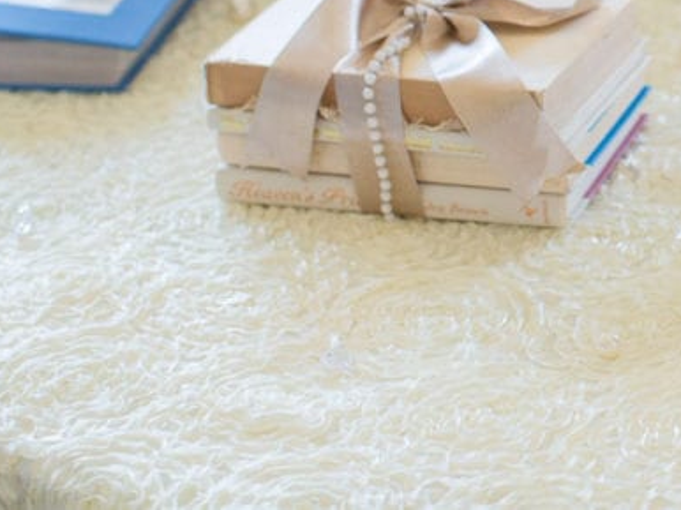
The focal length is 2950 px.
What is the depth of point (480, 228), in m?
1.540
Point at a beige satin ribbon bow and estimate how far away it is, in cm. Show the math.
Location: (434, 48)
Opposite edges: (270, 66), (600, 0)
Apparent size = √((600 − 270)² + (66 − 0)²) = 337 px
Actual size ≈ 17.5 cm
Distance = focal length × actual size ÷ apparent size = 2950 × 17.5 ÷ 337 = 153.2 cm
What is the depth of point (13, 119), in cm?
166.9
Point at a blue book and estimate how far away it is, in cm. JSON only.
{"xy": [48, 6], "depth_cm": 172.6}
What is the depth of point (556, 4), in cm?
158.5
